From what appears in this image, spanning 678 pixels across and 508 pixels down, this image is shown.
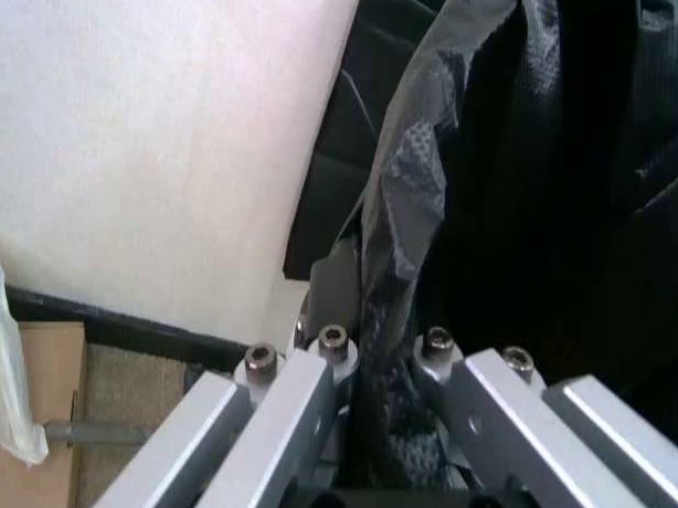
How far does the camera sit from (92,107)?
1.049 feet

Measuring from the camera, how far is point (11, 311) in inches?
16.43

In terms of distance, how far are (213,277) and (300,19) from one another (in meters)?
0.26

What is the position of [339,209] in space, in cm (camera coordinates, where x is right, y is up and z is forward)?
(0.1, 3.5, 37.3)

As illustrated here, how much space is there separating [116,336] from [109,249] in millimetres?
115

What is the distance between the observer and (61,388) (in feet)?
1.25

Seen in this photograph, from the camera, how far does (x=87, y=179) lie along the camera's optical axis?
35.7 cm

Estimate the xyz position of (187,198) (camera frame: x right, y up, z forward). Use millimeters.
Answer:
(-164, 45, 384)

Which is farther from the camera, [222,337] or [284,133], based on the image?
[222,337]

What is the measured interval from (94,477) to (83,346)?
0.12 meters

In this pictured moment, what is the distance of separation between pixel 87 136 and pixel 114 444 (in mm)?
247

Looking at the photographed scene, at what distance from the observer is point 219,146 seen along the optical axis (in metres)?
0.36

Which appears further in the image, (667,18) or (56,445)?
(56,445)

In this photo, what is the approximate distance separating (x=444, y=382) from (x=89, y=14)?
0.34 metres

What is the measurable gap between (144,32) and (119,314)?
28.6cm

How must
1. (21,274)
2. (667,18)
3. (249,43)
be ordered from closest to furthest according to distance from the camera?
(667,18)
(249,43)
(21,274)

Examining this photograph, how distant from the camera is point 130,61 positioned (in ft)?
1.00

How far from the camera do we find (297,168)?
381mm

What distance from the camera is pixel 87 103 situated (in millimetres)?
317

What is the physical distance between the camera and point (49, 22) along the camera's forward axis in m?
0.28

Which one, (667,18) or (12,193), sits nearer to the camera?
(667,18)

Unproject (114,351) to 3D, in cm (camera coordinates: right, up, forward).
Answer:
(-30.7, -10.0, 48.1)

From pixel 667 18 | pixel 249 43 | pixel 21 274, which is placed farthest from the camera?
pixel 21 274
